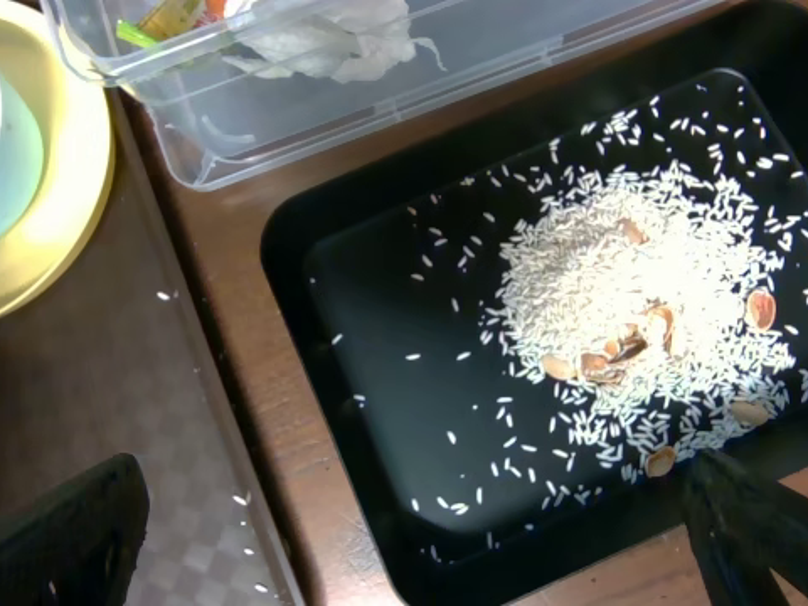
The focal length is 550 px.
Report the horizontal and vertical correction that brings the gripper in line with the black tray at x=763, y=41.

Right by 17.2 cm, up by 7.7 cm.

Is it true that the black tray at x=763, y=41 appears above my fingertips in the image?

Yes.

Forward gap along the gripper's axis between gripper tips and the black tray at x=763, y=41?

21.9 cm.

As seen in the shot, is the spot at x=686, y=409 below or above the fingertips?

Above.

